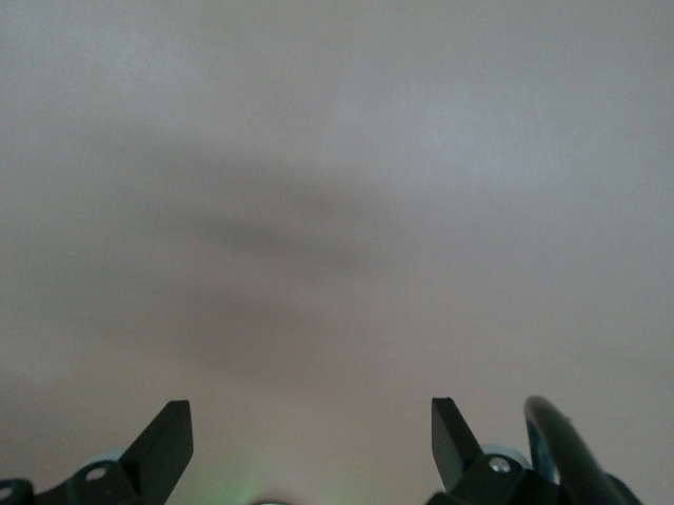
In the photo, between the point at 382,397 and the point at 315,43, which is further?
the point at 382,397

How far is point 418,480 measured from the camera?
632 mm

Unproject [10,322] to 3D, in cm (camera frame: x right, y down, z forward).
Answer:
(-53.7, 11.1, 65.7)

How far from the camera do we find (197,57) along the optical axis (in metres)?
0.532

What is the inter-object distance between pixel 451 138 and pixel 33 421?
82.0 cm

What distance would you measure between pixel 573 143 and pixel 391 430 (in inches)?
18.63

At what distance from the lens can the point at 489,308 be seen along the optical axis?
559mm

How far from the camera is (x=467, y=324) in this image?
567mm

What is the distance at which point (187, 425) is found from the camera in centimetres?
14.7

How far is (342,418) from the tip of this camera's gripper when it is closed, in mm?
499

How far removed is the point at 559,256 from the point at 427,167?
8.26 inches

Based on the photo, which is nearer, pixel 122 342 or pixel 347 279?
pixel 347 279

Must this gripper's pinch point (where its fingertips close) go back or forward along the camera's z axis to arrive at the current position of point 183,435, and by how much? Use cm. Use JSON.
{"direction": "back", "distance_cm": 2.2}

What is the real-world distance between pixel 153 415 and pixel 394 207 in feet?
1.687

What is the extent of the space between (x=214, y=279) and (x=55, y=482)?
507mm

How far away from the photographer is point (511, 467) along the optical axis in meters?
0.102

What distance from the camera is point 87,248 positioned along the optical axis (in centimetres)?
61.1

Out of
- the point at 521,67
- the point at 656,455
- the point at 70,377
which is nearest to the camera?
the point at 521,67

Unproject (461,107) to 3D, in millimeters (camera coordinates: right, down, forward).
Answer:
(152, -183, 506)

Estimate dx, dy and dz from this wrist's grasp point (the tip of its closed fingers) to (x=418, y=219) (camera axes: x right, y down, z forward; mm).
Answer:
(116, -106, 380)

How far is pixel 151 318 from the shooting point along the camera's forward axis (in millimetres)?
624

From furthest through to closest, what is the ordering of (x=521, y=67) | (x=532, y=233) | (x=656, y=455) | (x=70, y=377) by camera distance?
(x=70, y=377) → (x=656, y=455) → (x=532, y=233) → (x=521, y=67)

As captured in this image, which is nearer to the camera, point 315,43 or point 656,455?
point 315,43

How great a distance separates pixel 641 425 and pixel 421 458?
312 mm

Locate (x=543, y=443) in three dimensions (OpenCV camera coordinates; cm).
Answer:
(5.9, 5.5, 11.7)

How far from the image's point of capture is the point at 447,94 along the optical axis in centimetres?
50.5

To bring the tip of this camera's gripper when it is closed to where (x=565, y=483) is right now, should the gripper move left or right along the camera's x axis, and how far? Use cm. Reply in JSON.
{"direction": "right", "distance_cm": 6.4}
